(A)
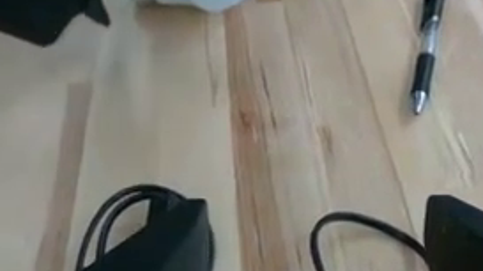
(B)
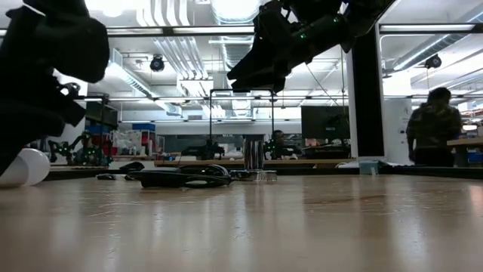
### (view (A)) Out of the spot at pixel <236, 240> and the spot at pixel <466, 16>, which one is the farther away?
The spot at pixel <466, 16>.

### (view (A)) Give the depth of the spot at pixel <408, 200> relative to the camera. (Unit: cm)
31.3cm.

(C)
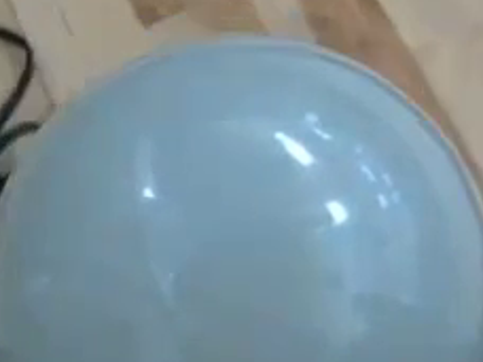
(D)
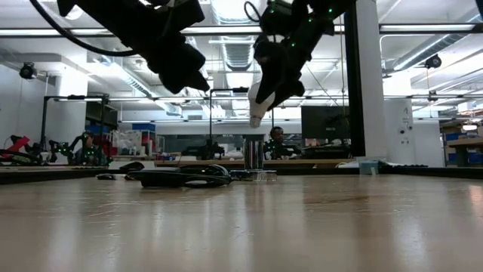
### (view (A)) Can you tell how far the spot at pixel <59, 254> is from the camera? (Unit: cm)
31.2cm.

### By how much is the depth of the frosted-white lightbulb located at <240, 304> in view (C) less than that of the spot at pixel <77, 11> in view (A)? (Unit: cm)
24.9cm.

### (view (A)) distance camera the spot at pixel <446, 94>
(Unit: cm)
36.3cm.

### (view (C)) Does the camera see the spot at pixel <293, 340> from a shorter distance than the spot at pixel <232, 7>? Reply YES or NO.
YES.

